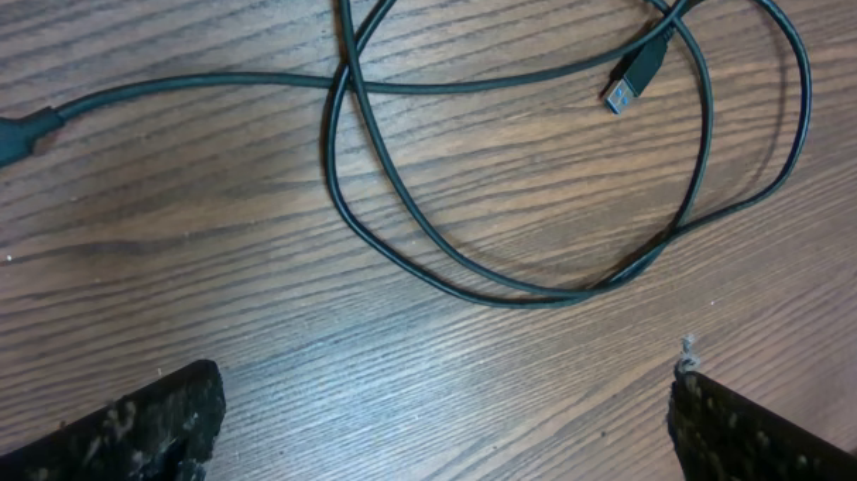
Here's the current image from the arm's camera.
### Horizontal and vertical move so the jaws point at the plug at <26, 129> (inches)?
The offset is 5.5 inches left and 1.4 inches up.

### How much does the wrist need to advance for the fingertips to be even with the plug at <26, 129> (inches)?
3.1 inches more.

